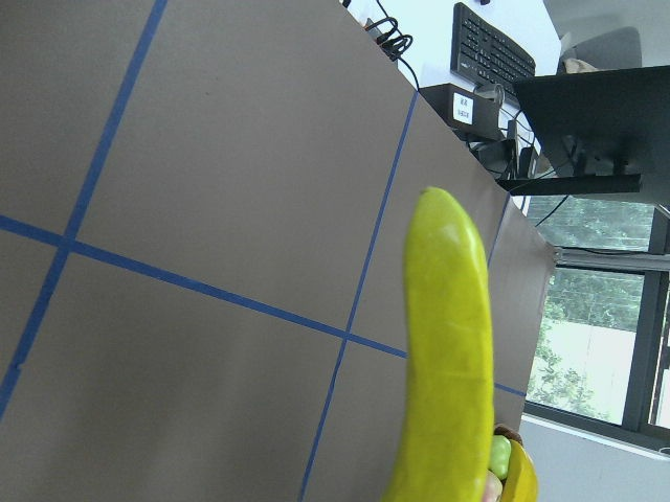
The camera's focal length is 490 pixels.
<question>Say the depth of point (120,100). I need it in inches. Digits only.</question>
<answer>16.7</answer>
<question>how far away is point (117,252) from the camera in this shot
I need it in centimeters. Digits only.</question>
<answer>43.6</answer>
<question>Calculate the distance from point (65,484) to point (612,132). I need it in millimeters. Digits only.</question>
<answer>1096</answer>
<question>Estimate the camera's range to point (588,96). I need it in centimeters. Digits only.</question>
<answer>93.8</answer>
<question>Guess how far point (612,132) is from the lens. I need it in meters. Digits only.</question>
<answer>1.004</answer>
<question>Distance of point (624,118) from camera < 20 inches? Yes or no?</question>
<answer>No</answer>
